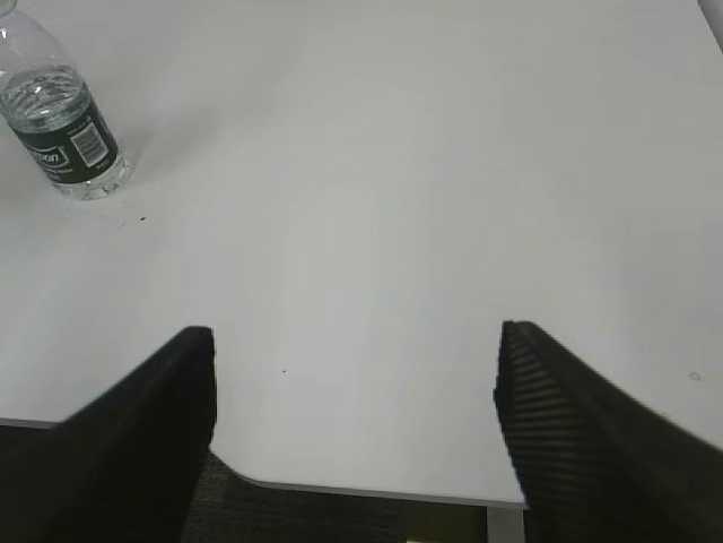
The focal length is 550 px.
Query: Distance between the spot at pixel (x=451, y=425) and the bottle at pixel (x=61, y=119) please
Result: 339 mm
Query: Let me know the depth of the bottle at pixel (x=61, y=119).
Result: 395 mm
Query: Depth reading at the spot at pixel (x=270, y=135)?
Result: 497 mm
